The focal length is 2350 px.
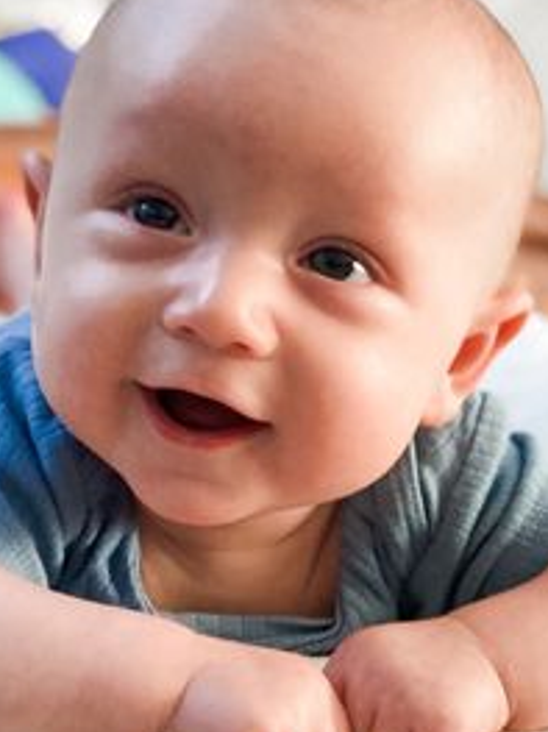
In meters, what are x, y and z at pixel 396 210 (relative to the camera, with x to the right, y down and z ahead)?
(0.05, -0.06, 0.87)

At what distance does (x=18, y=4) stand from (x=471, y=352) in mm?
1258

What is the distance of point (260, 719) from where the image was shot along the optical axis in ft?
2.77

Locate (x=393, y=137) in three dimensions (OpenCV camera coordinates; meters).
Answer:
(0.04, -0.08, 0.87)

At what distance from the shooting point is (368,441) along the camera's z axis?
2.91 ft

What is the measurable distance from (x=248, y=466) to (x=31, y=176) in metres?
0.18

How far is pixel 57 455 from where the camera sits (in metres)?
0.96

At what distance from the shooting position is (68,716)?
34.1 inches

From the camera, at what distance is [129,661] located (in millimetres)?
869

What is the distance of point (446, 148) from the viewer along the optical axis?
0.88 meters

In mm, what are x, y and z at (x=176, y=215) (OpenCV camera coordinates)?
(-36, -56, 881)

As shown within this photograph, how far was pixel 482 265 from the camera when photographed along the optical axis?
3.02 feet

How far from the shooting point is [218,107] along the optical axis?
0.86 m

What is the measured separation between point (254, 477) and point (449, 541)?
135mm

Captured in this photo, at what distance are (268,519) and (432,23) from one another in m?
0.22

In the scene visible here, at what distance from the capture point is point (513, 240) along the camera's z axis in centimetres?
95

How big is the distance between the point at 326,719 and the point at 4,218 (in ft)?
2.31

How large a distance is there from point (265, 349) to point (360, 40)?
122mm
